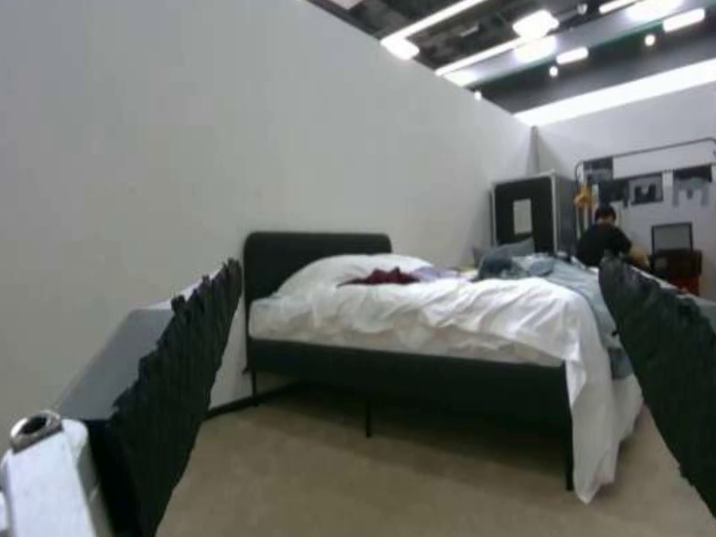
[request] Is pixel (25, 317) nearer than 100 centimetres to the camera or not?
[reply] no
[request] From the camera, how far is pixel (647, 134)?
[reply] Roughly 511.8 centimetres.
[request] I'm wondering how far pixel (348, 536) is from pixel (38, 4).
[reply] Around 227.0 centimetres, point to point.
